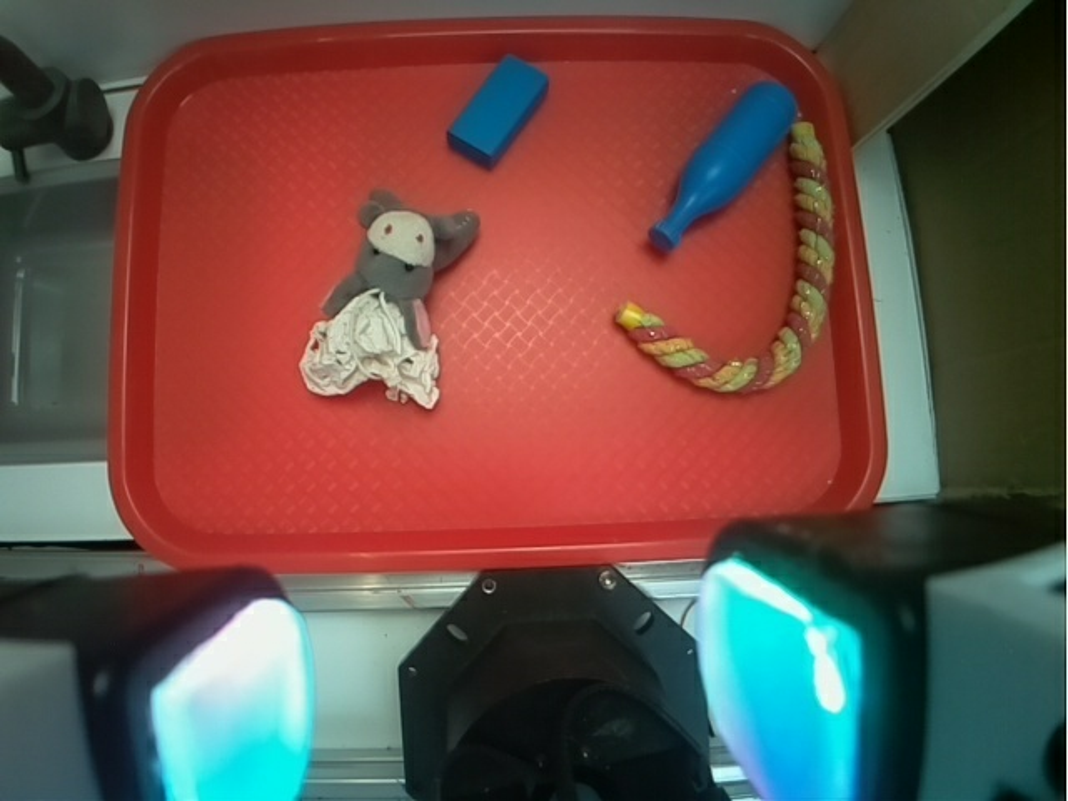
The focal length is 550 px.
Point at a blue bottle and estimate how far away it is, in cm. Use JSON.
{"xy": [725, 162], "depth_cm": 27.4}
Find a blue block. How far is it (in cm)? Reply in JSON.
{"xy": [496, 112], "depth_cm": 29.3}
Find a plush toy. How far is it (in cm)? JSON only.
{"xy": [399, 252], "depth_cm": 25.2}
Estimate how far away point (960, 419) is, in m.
0.29
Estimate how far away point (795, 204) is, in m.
0.30
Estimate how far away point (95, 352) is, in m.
0.29
